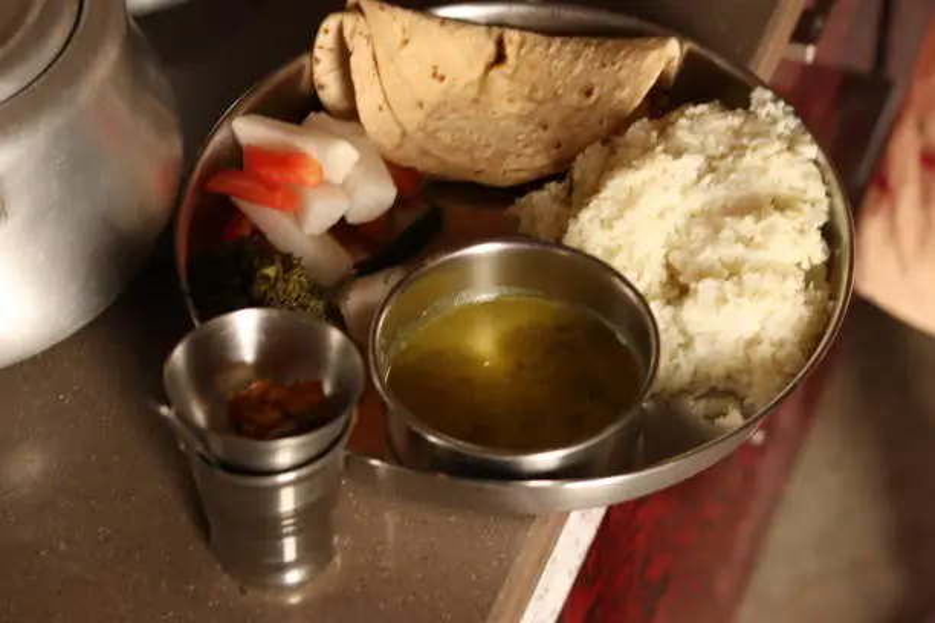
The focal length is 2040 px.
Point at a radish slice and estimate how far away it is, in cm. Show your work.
Position in the image: (300, 141)
Edge pixels: (234, 121), (356, 162)
Size in pixels = sqrt((356 - 234)^2 + (162 - 121)^2) = 129 px
Physical size ≈ 5.3 cm
Depth = focal length * physical size / size in pixels = 2040 * 5.3 / 129 = 83.8 cm
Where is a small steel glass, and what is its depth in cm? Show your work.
Position in the image: (268, 361)
Edge pixels: (165, 390), (364, 373)
Size in pixels = sqrt((364 - 165)^2 + (390 - 373)^2) = 200 px
Physical size ≈ 7.0 cm
Depth = focal length * physical size / size in pixels = 2040 * 7.0 / 200 = 71.4 cm
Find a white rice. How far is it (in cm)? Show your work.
Position in the image: (708, 240)
Edge pixels: (628, 130), (799, 368)
Size in pixels = sqrt((799 - 628)^2 + (368 - 130)^2) = 293 px
Physical size ≈ 11.8 cm
Depth = focal length * physical size / size in pixels = 2040 * 11.8 / 293 = 82.2 cm
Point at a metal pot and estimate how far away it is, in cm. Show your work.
Position in the image: (526, 278)
Edge pixels: (370, 367), (657, 336)
Size in pixels = sqrt((657 - 370)^2 + (367 - 336)^2) = 289 px
Physical size ≈ 11.1 cm
Depth = focal length * physical size / size in pixels = 2040 * 11.1 / 289 = 78.4 cm
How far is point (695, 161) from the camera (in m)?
0.829
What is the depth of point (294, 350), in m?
0.725
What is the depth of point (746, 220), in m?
0.813
